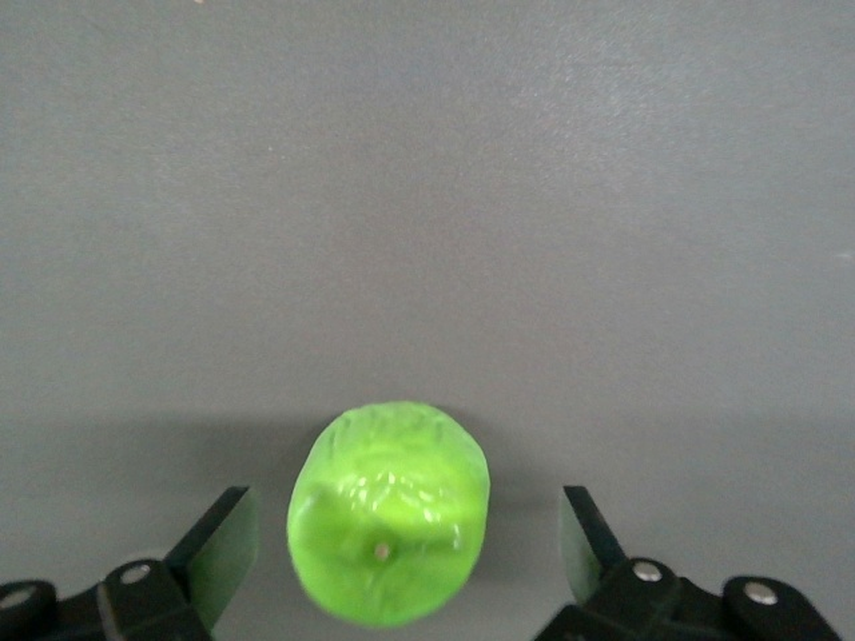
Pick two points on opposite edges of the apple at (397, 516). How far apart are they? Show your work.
Physical size ≈ 6.2 cm
Edge pixels: (297, 483), (481, 544)
Apparent size = √((481 − 297)² + (544 − 483)²) = 194 px
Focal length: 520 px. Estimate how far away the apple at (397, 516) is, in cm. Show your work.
Depth = focal length × physical size / apparent size = 520 × 6.2 / 194 = 16.6 cm
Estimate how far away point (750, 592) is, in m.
0.095
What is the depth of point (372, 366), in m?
0.227
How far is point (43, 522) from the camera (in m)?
0.236
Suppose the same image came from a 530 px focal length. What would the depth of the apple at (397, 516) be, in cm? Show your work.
Depth = focal length × physical size / apparent size = 530 × 6.2 / 194 = 16.9 cm
